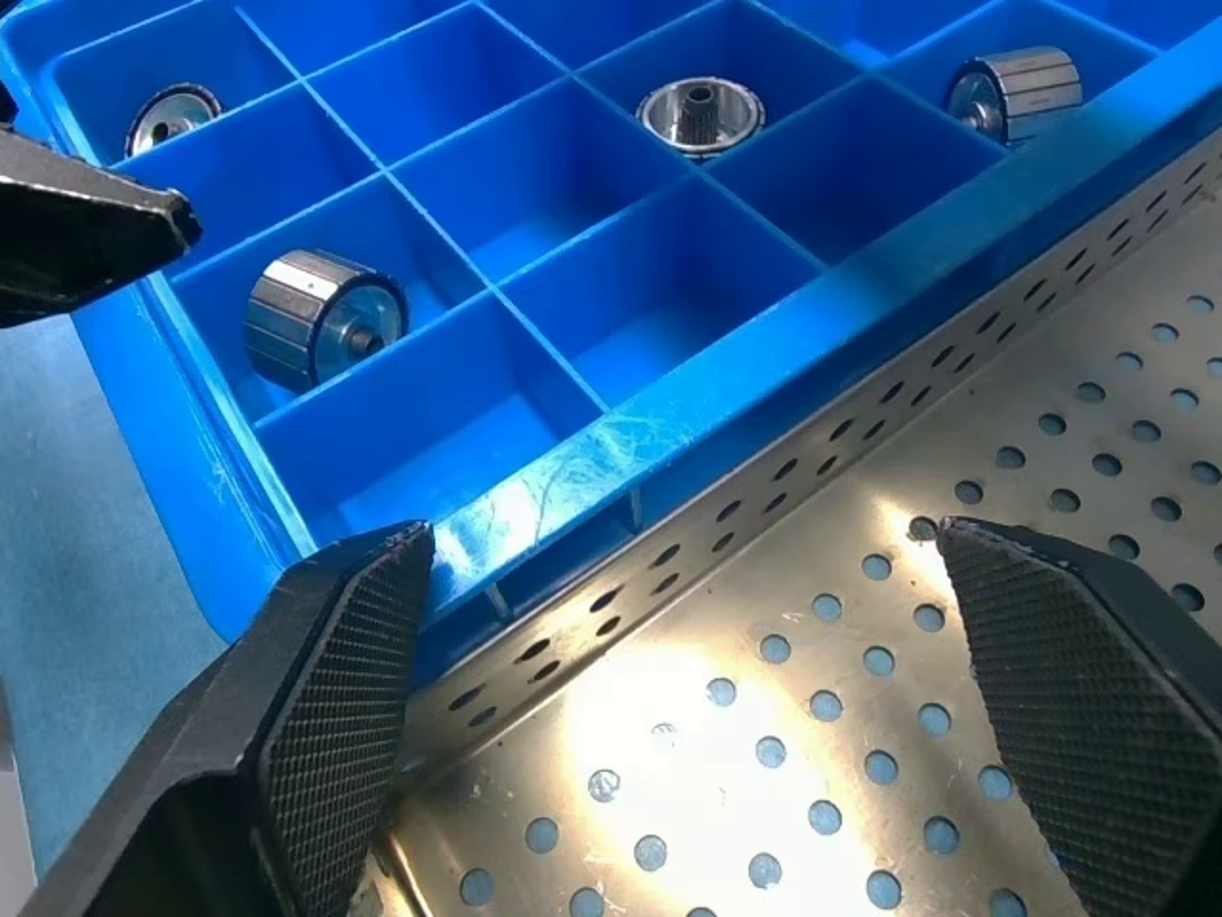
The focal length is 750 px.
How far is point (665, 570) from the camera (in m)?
0.153
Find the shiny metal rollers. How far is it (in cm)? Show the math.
Position in the image: (316, 316)
Opposite edges: (246, 351), (380, 274)
Apparent size = √((380 − 246)² + (351 − 274)²) = 155 px
True size ≈ 3.6 cm
Distance from the camera = focal length × true size / apparent size = 750 × 3.6 / 155 = 17.4 cm
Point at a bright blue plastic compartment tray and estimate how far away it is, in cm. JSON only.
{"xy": [631, 449], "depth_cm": 11.6}
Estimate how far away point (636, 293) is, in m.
0.194
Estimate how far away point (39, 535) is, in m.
0.194
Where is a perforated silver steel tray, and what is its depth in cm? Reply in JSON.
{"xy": [802, 688], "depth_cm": 16.0}
